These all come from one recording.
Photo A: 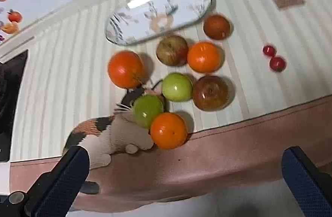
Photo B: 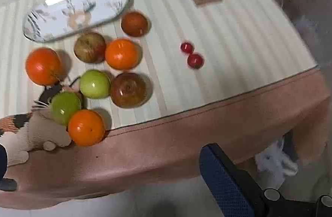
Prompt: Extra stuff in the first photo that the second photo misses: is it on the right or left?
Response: left

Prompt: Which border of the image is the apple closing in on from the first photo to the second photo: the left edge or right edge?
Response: left edge

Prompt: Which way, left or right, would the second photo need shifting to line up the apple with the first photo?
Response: right

